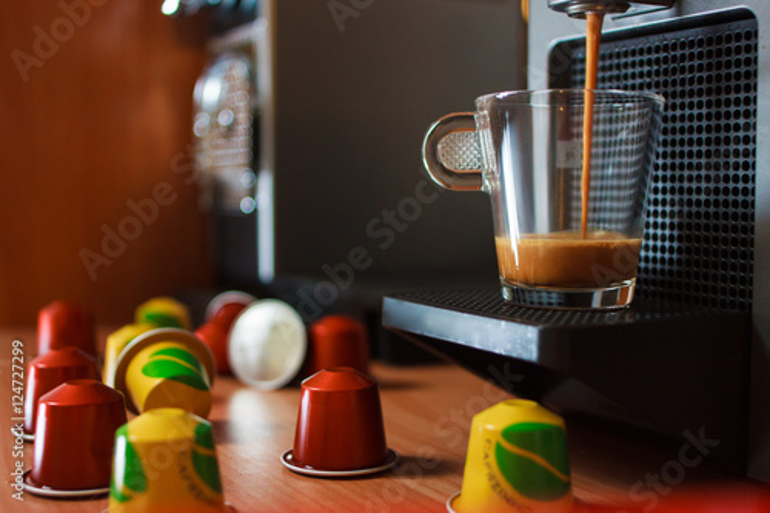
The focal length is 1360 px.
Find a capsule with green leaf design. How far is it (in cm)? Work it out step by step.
Position in the image: (167, 372)
Opposite edges: (116, 365), (213, 378)
Span in the image = √((213 − 116)² + (378 − 365)²) = 98 px
True span ≈ 3.4 cm
Depth = focal length × true span / span in the image = 1360 × 3.4 / 98 = 47.2 cm
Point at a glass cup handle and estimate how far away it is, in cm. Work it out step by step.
Position in the image: (453, 153)
Opposite edges: (448, 114), (458, 190)
Span in the image = √((458 − 448)² + (190 − 114)²) = 77 px
True span ≈ 2.5 cm
Depth = focal length × true span / span in the image = 1360 × 2.5 / 77 = 44.2 cm
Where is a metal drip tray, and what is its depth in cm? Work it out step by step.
Position in the image: (598, 356)
Opposite edges: (382, 313), (746, 387)
Span in the image = √((746 − 382)² + (387 − 313)²) = 371 px
True span ≈ 11.2 cm
Depth = focal length × true span / span in the image = 1360 × 11.2 / 371 = 41.1 cm
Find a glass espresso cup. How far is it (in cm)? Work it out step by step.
Position in the image: (555, 188)
Opposite edges: (499, 93), (626, 305)
Span in the image = √((626 − 499)² + (305 − 93)²) = 247 px
True span ≈ 7.6 cm
Depth = focal length × true span / span in the image = 1360 × 7.6 / 247 = 41.8 cm
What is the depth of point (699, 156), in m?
0.446
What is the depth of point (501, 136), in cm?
42.0
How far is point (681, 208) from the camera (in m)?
0.454
